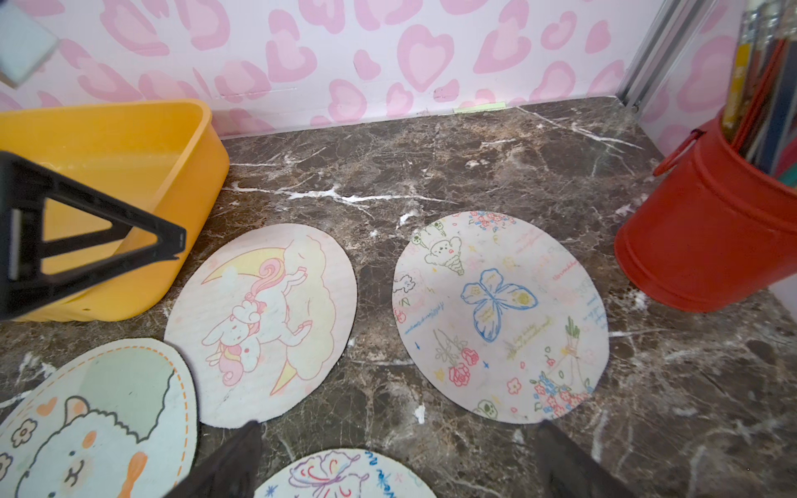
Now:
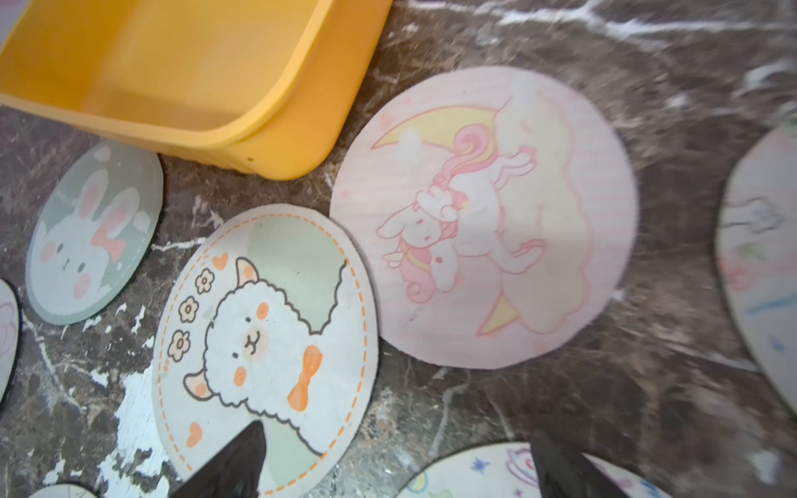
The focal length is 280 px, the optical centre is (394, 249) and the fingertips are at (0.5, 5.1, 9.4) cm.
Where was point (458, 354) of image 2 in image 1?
[258, 413]
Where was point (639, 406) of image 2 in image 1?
[364, 405]
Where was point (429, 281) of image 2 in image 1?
[239, 367]
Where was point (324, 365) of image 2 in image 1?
[148, 465]
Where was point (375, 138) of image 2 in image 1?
[204, 276]
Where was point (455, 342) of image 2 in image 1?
[256, 405]
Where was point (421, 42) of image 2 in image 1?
[241, 211]
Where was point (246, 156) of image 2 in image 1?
[82, 307]
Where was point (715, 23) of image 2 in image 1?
[386, 196]
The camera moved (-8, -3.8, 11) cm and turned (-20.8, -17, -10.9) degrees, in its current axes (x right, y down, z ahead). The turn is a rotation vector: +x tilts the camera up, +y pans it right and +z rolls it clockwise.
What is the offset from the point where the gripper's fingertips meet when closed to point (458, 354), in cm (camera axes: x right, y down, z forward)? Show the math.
In image 1: (258, 413)
Lens distortion: small
Without the rotation = (258, 413) rotated by (20.8, 17, 10.9) degrees = (345, 272)
Shift in x = 345 - 458 = -113 px
Pixels from centre = 345 - 394 = -49 px
Depth = (focal length × move right - pixels from centre × move ahead) / shift = (280 × (-8) - (-49) × 11) / (-113) = (-2240 - (-539)) / (-113) = -1701 / (-113) = 15.1 cm
Right of the camera ≈ 3.4 cm
Down from the camera ≈ 5.3 cm
Offset = (right, down, depth) - fingertips = (3.4, 5.3, 15.1) - (0.5, 5.1, 9.4) = (2.9, 0.2, 5.7) cm
Between the fingers? no
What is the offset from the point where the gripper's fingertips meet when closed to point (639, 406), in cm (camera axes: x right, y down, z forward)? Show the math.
In image 1: (364, 405)
Lens distortion: small
Without the rotation = (364, 405) rotated by (20.8, 17, 10.9) degrees = (430, 290)
Shift in x = 430 - 639 = -209 px
Pixels from centre = 430 - 394 = 36 px
Depth = (focal length × move right - pixels from centre × move ahead) / shift = (280 × (-8) - 36 × 11) / (-209) = (-2240 - 396) / (-209) = -2636 / (-209) = 12.6 cm
Right of the camera ≈ 11.1 cm
Down from the camera ≈ 6.6 cm
Offset = (right, down, depth) - fingertips = (11.1, 6.6, 12.6) - (0.5, 5.1, 9.4) = (10.6, 1.5, 3.2) cm
Between the fingers? no
